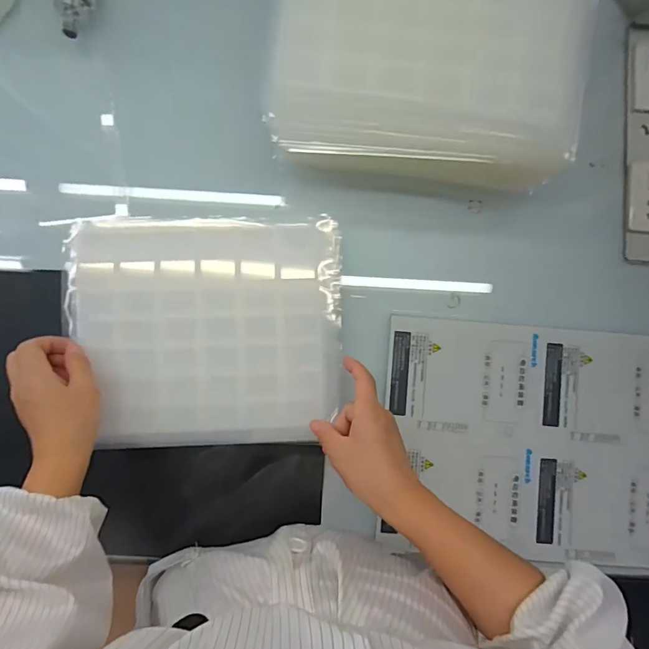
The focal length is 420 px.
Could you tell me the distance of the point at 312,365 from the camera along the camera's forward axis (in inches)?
17.47

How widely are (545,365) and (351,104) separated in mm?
363

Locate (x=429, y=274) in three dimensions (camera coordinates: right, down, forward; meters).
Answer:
(0.158, -0.075, 0.627)

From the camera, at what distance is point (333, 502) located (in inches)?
19.17

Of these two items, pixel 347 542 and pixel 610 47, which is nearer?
pixel 347 542

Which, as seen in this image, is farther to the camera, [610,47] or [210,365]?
[610,47]

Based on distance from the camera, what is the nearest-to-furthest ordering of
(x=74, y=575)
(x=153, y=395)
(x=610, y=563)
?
(x=74, y=575) → (x=153, y=395) → (x=610, y=563)

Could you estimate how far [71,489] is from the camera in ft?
1.203

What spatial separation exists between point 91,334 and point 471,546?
41.0cm

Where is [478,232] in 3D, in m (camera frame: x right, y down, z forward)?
(0.217, -0.131, 0.589)

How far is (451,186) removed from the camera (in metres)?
0.525

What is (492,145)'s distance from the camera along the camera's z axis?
399 mm

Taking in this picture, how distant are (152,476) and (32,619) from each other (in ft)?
0.917

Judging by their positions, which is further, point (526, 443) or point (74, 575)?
point (526, 443)

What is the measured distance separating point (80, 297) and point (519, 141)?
0.463 metres

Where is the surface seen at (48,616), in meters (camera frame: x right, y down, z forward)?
(-0.196, 0.208, 0.296)

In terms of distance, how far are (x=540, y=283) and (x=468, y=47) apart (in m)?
0.326

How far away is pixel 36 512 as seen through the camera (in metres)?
0.329

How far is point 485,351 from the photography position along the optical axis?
19.34 inches

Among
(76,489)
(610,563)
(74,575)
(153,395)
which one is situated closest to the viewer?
(74,575)

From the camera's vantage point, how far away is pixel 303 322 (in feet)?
1.458

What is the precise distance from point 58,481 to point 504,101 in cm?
52.3

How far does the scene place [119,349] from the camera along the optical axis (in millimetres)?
430
